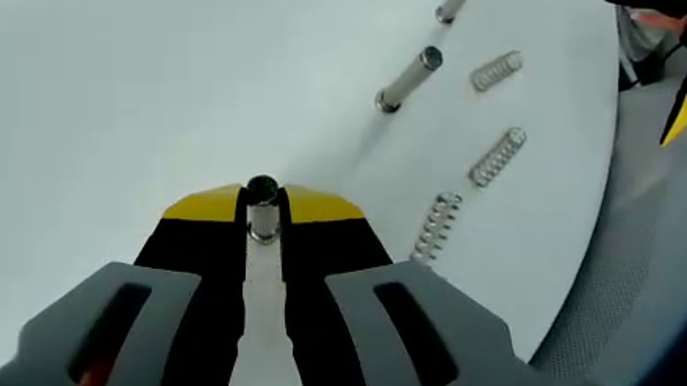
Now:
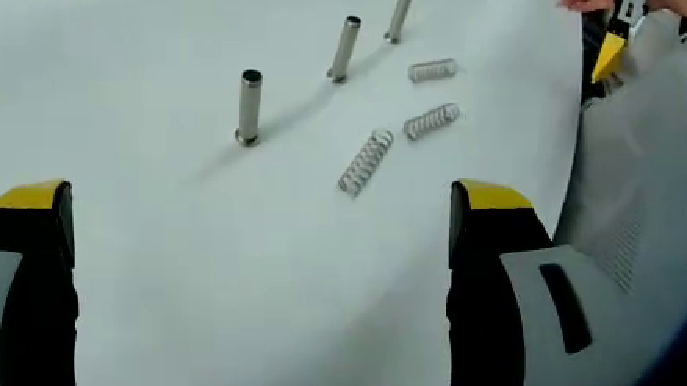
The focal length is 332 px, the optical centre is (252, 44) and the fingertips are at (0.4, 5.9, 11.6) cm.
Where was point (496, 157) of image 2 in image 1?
[562, 197]
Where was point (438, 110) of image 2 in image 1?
[504, 141]
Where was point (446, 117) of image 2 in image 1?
[513, 146]
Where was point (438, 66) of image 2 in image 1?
[502, 65]
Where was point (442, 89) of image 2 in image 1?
[505, 96]
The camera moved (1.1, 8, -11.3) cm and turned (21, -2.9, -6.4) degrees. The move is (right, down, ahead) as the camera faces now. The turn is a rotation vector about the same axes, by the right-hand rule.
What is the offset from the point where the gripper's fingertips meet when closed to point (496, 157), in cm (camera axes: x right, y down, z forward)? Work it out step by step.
Match in image 1: (562, 197)
Lens distortion: too large to triangulate
Depth ≈ 20.4 cm
Right of the camera ≈ 19.9 cm
Down from the camera ≈ 9.2 cm
Offset = (right, down, depth) - fingertips = (19.9, 9.2, 20.4) - (0.4, 5.9, 11.6) = (19.5, 3.3, 8.8) cm
Between the fingers? no
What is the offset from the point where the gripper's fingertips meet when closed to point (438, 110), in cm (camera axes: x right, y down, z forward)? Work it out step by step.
Match in image 1: (504, 141)
Lens distortion: too large to triangulate
Depth ≈ 23.4 cm
Right of the camera ≈ 15.1 cm
Down from the camera ≈ 5.3 cm
Offset = (right, down, depth) - fingertips = (15.1, 5.3, 23.4) - (0.4, 5.9, 11.6) = (14.7, -0.6, 11.8) cm
Between the fingers? no
